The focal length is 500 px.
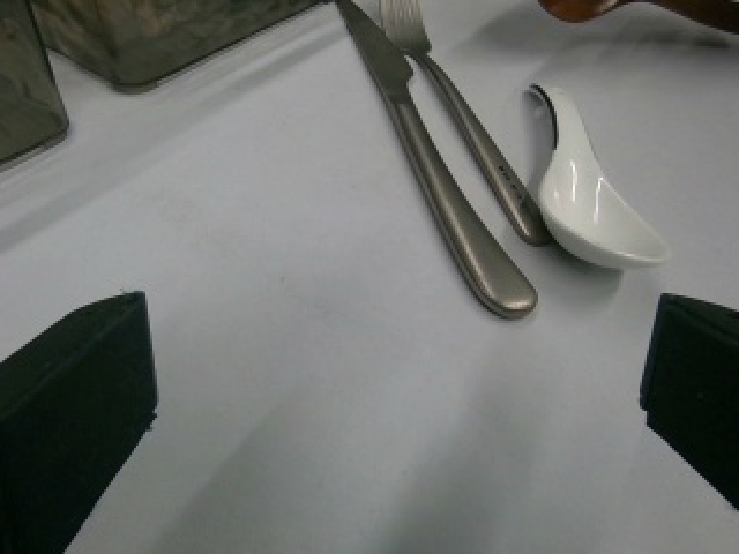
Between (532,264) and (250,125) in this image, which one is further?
(250,125)

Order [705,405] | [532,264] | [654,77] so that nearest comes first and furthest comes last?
[705,405], [532,264], [654,77]

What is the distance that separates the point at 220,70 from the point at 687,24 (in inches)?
12.58

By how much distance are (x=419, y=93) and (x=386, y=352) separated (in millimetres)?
140

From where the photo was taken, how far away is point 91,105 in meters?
0.192

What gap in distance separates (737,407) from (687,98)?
10.42 inches

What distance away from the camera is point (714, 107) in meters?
0.275

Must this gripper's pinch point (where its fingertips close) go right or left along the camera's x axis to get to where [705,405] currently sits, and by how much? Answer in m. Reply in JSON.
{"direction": "right", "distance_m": 0.044}

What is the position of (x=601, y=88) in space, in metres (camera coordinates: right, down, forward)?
(0.122, -0.100, 0.267)

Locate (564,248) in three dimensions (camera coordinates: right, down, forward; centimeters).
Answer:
(6.5, -1.0, 17.0)

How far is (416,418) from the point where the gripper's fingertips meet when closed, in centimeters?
3.7

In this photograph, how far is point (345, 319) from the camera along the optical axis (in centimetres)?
15.0

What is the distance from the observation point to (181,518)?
0.109 m

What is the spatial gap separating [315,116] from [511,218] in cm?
9.1

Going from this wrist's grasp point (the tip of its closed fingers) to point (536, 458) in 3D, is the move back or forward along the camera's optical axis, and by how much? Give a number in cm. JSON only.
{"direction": "forward", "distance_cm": 1.9}

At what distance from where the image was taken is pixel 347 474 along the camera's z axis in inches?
4.79

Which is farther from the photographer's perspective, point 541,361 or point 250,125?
point 250,125

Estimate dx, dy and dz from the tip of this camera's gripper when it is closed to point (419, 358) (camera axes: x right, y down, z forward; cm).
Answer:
(0.8, 1.6, 3.2)

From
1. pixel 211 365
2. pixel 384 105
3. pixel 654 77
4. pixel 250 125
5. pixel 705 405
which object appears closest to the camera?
pixel 705 405

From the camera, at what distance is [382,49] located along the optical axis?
250mm

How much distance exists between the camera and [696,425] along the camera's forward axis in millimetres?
79

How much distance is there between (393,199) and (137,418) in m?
0.130

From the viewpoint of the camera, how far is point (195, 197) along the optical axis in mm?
171

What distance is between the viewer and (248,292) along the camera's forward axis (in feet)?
0.492

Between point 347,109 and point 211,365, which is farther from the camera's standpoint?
point 347,109

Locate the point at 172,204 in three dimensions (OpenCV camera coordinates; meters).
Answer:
(-0.067, -0.025, 0.167)
